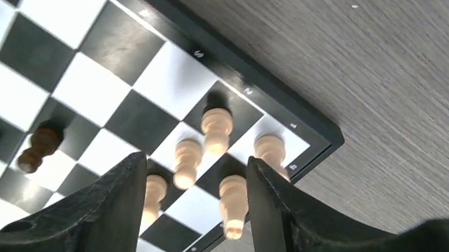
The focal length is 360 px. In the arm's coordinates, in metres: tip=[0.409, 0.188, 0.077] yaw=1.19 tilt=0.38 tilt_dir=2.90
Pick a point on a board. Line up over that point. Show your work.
Board: at (93, 57)
Where the gripper would land: (200, 111)
Error right in the image ≈ -0.055 m
Error up in the image ≈ 0.029 m
Image right, in the arm's axes = (cos(yaw), sin(yaw)) = (cos(1.19), sin(1.19)) = (0.372, 0.928)
Image up, in the arm's axes = (-sin(yaw), cos(yaw)) = (-0.928, 0.372)
Move = error right * image right + error up * image up = -0.055 * (0.372, 0.928) + 0.029 * (-0.928, 0.372) = (-0.047, -0.040) m
New position = tip + move = (0.409, 0.188) + (-0.047, -0.040) = (0.362, 0.148) m
Length of the move = sqrt((-0.047)^2 + (-0.040)^2) = 0.062 m
Lined up already (within 0.02 m)? 0.062 >= 0.02, so no
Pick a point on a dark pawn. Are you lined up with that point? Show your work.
Dark pawn: at (45, 141)
Where the gripper would land: (200, 111)
Error right in the image ≈ -0.085 m
Error up in the image ≈ -0.018 m
Image right, in the arm's axes = (cos(yaw), sin(yaw)) = (cos(1.19), sin(1.19)) = (0.372, 0.928)
Image up, in the arm's axes = (-sin(yaw), cos(yaw)) = (-0.928, 0.372)
Move = error right * image right + error up * image up = -0.085 * (0.372, 0.928) + (-0.018) * (-0.928, 0.372) = (-0.015, -0.086) m
New position = tip + move = (0.409, 0.188) + (-0.015, -0.086) = (0.394, 0.102) m
Length of the move = sqrt((-0.015)^2 + (-0.086)^2) = 0.087 m
Lined up (within 0.02 m)? 0.087 >= 0.02, so no
